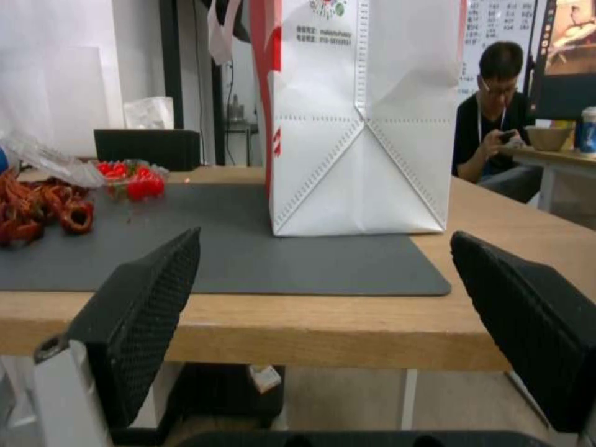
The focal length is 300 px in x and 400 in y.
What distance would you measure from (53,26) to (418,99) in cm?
96.0

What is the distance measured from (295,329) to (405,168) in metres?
0.21

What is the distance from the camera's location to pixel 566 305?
75 millimetres

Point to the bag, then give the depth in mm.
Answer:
[366, 155], 325 mm

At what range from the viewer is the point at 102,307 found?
75mm

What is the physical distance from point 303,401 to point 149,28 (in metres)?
1.17

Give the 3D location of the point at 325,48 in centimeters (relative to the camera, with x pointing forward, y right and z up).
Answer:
(30.3, 2.7, 13.5)

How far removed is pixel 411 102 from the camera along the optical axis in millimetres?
315

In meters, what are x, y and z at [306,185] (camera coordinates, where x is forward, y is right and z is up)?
(0.323, 0.008, 0.032)

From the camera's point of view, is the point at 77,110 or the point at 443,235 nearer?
the point at 443,235

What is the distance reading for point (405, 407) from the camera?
0.94 m

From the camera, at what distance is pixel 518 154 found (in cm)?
132.3

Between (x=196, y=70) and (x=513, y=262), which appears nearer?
(x=513, y=262)

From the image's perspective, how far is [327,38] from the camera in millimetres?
302

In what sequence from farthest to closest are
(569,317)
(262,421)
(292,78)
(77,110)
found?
(262,421), (77,110), (292,78), (569,317)

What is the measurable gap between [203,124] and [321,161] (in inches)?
43.53

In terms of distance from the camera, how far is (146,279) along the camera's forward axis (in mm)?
83

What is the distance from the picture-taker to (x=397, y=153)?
32.5 centimetres
